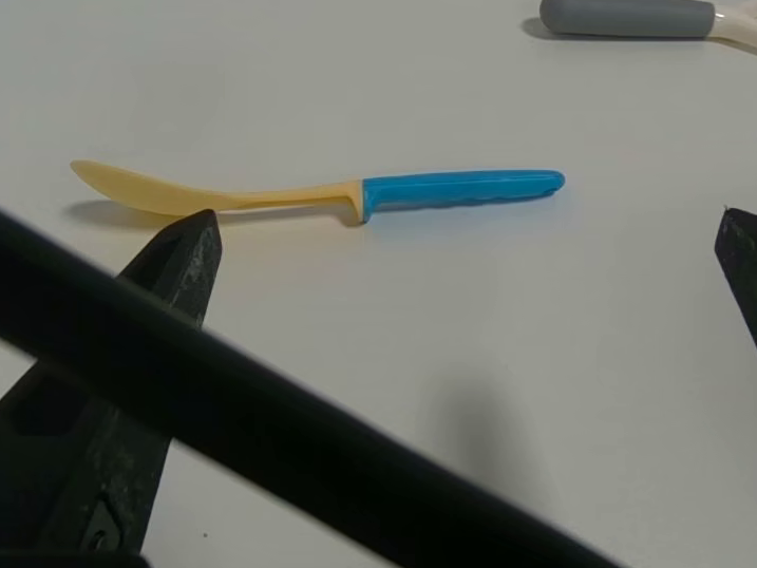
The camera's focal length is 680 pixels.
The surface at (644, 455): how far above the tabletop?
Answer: 0.000 meters
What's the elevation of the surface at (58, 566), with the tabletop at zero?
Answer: 0.115 meters
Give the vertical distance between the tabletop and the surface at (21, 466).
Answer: 0.110 meters
